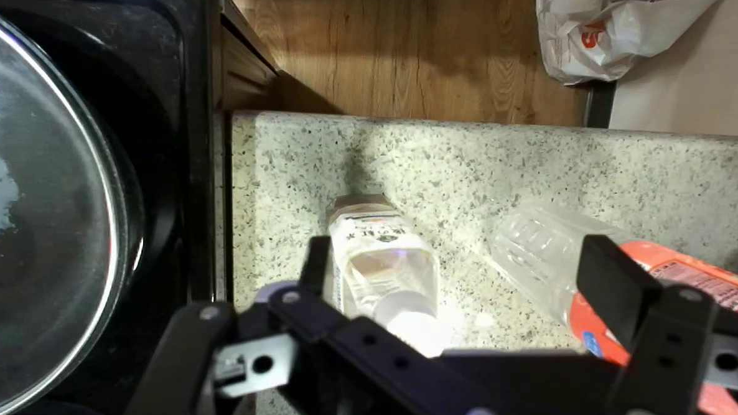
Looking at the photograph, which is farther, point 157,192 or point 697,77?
point 697,77

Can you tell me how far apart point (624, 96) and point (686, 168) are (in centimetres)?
79.7

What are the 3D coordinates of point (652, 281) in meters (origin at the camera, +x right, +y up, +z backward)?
(0.079, -0.021, -0.126)

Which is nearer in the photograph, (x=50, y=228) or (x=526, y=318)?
(x=50, y=228)

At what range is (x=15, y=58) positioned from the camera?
241 mm

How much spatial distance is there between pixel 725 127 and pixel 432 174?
74.8 centimetres

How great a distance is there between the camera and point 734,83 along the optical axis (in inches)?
32.53

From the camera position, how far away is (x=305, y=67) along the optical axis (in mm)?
1155

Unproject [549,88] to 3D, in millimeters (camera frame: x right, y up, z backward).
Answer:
(493, 326, -1243)

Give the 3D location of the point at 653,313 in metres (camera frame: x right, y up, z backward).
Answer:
(0.065, -0.024, -0.103)

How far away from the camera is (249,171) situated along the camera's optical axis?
39.2 centimetres

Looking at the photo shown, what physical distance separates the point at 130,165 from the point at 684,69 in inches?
41.79

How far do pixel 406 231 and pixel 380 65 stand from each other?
978 millimetres

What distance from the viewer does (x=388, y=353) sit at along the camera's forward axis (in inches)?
3.48

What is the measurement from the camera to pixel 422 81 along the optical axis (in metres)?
1.196

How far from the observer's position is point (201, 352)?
95 millimetres

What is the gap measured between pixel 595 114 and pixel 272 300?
130.9 cm

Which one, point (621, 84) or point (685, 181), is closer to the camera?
point (685, 181)

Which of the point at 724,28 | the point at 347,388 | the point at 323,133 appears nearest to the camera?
the point at 347,388

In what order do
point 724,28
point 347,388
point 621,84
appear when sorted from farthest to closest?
1. point 621,84
2. point 724,28
3. point 347,388

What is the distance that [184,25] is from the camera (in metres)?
0.309

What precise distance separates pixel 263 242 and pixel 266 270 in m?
0.027

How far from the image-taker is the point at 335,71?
1166mm
